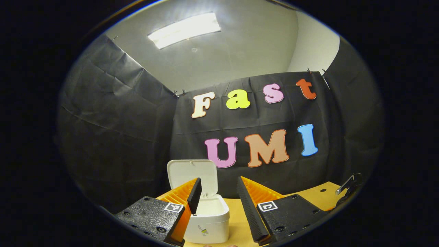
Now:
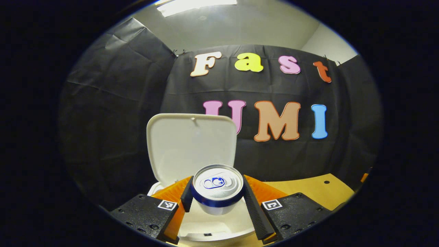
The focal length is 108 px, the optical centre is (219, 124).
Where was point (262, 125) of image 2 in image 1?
[253, 154]
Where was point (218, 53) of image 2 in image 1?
[212, 93]
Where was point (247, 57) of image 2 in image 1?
[235, 95]
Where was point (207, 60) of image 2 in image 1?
[204, 102]
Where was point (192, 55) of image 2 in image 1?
[191, 95]
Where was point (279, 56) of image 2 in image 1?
[263, 86]
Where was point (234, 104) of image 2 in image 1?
[228, 141]
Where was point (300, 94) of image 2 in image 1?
[285, 121]
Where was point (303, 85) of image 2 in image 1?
[287, 111]
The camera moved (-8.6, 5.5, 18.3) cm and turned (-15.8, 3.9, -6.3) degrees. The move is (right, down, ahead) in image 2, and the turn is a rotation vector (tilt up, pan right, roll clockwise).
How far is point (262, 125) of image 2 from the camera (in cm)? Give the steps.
Match in image 1: (253, 154)
Lens distortion: too large to triangulate
Depth ~ 70.0 cm
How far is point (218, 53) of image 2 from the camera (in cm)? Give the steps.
Match in image 1: (212, 93)
Lens distortion: too large to triangulate
Depth ~ 79.1 cm
